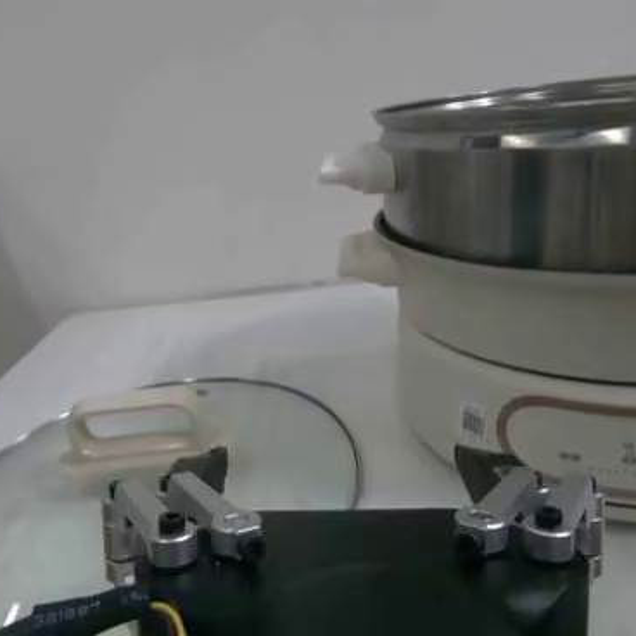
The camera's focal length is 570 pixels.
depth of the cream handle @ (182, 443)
From the lens, the cream handle @ (182, 443) is about 369 mm away.
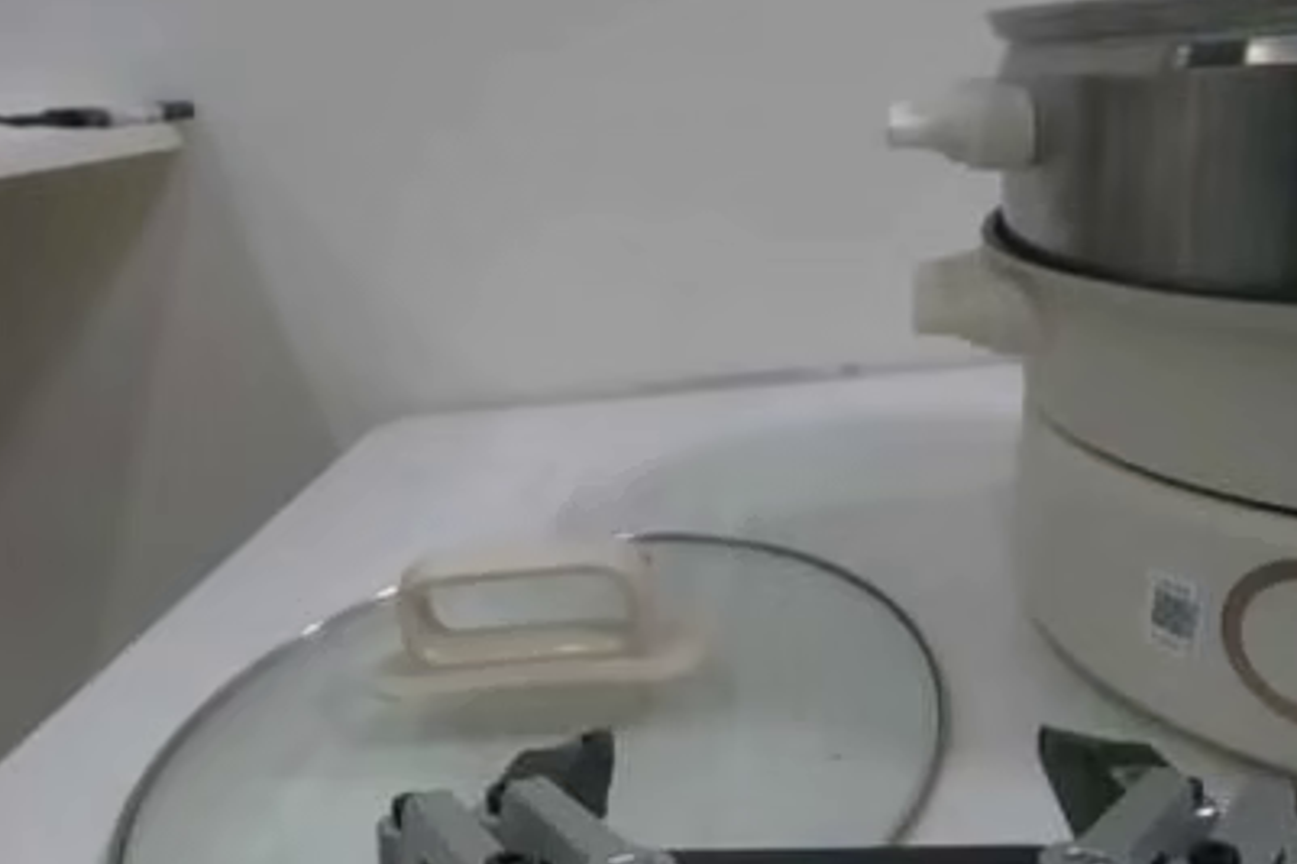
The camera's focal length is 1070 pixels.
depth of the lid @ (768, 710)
From the lens, the lid @ (768, 710) is about 379 mm away.
